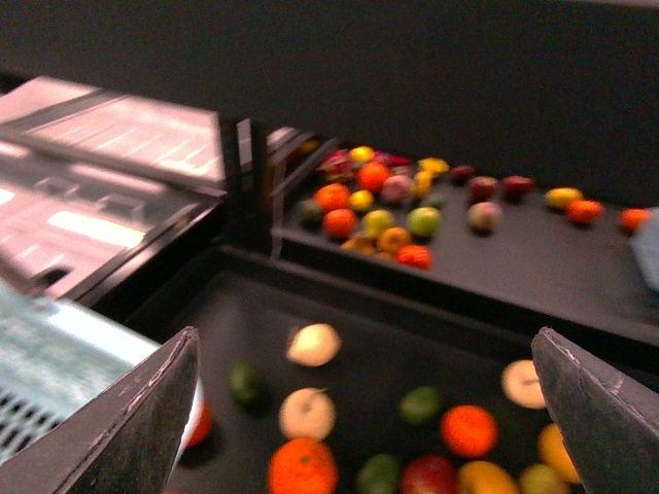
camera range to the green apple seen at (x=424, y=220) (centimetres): 117.0
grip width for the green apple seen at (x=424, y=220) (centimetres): 9.0
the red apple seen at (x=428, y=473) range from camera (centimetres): 58.1
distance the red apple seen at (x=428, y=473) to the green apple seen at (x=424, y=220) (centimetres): 72.7
